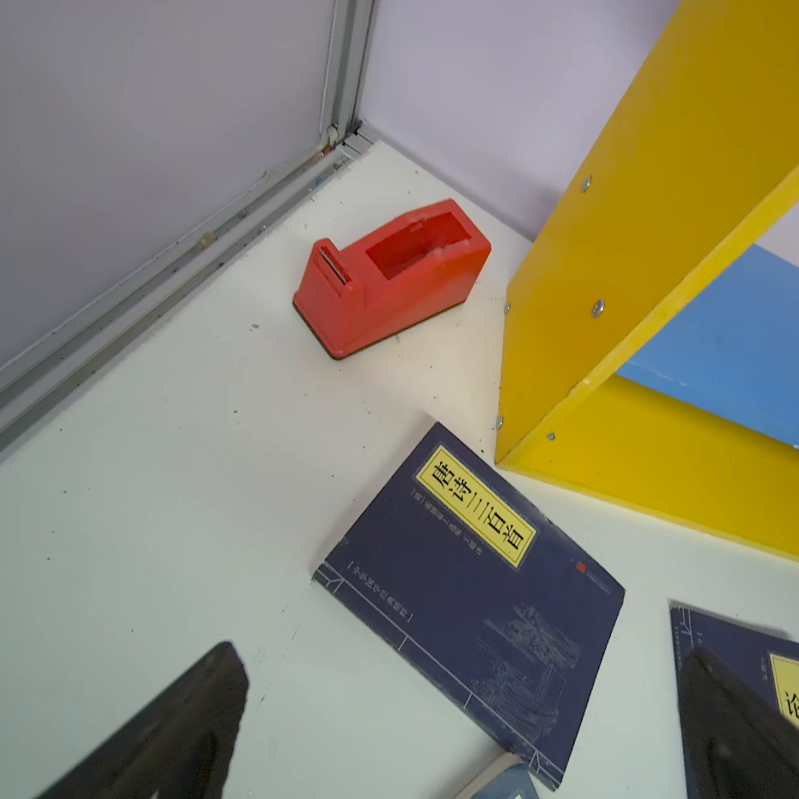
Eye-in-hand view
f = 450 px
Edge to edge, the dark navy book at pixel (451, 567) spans 19.0 centimetres.
